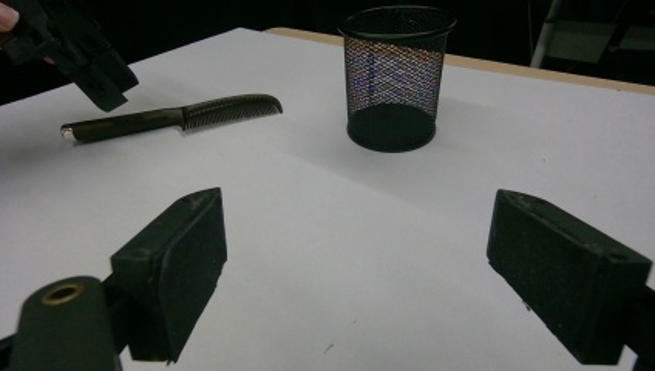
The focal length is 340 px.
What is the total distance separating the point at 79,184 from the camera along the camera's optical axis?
0.29 meters

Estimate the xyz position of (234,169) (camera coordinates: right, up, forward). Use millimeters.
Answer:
(-80, 13, 290)

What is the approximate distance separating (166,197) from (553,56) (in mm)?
1716

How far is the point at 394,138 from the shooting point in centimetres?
28.4

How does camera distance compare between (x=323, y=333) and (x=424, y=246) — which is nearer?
(x=323, y=333)

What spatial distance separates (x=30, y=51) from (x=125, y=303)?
0.30m

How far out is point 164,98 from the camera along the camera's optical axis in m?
0.42

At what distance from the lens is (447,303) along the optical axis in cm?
18.1

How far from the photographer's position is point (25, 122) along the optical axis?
0.39 meters

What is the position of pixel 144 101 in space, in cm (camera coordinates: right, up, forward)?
(-22.5, 10.3, 41.2)

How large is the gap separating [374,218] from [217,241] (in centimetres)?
15.9

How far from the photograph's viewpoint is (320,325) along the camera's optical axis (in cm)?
17.7

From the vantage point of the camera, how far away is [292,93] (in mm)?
400

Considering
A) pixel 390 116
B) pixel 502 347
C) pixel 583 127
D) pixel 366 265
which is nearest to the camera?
pixel 502 347

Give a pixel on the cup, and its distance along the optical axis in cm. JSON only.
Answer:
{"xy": [396, 78], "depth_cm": 24.9}

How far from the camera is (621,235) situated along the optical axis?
20.7 centimetres

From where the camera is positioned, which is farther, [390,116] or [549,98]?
[549,98]

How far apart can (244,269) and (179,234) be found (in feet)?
0.48
